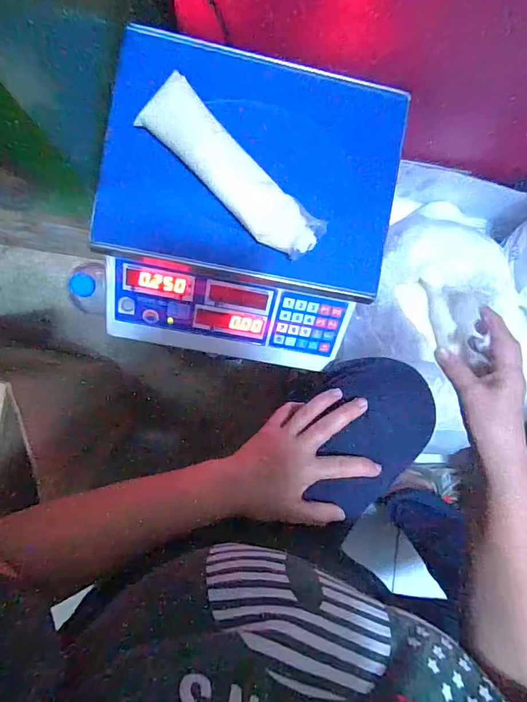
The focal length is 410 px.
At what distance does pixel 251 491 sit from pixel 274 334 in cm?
18.3

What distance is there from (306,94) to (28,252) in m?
0.624

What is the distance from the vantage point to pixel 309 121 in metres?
0.461

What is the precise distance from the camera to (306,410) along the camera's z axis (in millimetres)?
427

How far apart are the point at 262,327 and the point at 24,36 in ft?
2.218

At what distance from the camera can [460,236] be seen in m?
0.672

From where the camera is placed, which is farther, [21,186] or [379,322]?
[21,186]

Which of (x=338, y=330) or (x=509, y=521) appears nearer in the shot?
(x=509, y=521)

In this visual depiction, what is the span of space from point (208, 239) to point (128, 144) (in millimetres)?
117

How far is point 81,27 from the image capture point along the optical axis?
2.405 ft

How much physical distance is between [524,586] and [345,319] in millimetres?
296

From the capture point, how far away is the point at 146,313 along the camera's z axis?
472 millimetres

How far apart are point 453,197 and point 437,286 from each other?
261 millimetres

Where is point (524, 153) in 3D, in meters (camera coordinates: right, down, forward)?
(0.465, -0.351, 0.735)

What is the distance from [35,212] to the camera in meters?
0.811

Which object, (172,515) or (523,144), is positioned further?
(523,144)

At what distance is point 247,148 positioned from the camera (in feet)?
1.524

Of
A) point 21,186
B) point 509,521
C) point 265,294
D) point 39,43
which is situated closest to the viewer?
point 509,521

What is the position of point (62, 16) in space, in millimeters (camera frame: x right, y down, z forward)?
(-347, -576, 712)

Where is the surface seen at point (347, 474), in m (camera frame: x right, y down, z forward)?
(0.079, 0.117, 0.390)

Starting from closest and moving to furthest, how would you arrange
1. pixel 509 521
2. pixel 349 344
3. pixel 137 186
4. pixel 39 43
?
1. pixel 509 521
2. pixel 137 186
3. pixel 349 344
4. pixel 39 43

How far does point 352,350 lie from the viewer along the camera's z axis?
25.00 inches

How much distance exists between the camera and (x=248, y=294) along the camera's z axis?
0.466m
